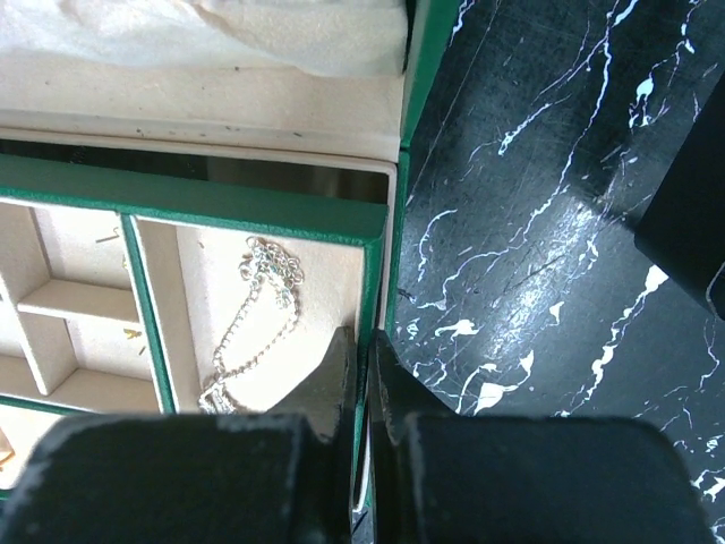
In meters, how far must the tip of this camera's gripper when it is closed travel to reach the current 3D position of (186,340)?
0.062

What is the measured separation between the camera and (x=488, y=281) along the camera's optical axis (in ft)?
0.720

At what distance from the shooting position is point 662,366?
0.234 metres

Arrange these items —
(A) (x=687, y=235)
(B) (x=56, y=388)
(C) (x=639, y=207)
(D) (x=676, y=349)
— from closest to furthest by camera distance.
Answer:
(A) (x=687, y=235), (B) (x=56, y=388), (C) (x=639, y=207), (D) (x=676, y=349)

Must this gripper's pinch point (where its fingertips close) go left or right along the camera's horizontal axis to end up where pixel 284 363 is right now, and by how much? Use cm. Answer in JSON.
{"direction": "left", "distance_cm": 2.6}

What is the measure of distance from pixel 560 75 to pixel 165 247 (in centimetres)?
16.2

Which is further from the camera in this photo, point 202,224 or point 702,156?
point 702,156

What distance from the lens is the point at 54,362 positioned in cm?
17.3

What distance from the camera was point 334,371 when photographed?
101mm

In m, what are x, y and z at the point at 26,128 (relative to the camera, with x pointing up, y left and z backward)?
(0.047, 0.108, -0.139)

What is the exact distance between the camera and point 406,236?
212 millimetres

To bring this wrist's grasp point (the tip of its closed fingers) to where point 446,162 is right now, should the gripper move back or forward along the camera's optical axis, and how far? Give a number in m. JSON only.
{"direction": "forward", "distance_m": 0.046}

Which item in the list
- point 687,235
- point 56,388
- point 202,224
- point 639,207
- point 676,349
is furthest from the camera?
point 676,349

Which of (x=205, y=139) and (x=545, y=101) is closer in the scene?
(x=205, y=139)

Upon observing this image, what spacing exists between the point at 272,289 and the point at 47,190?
6.8 centimetres

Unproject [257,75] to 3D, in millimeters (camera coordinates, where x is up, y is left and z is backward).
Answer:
(57, 31, -124)

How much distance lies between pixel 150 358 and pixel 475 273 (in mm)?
147

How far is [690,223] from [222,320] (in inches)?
6.45

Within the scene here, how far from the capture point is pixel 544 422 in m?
0.033

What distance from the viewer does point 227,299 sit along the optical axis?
14.8cm

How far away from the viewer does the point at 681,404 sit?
0.244 m

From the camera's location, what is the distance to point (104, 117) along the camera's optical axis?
0.133m

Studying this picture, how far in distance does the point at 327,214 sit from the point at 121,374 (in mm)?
126

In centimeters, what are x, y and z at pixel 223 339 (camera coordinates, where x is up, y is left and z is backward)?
(-2.2, 5.0, -15.5)

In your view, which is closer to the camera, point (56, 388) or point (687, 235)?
point (687, 235)

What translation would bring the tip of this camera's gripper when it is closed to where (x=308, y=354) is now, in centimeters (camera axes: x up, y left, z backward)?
(-0.7, 1.8, 0.0)
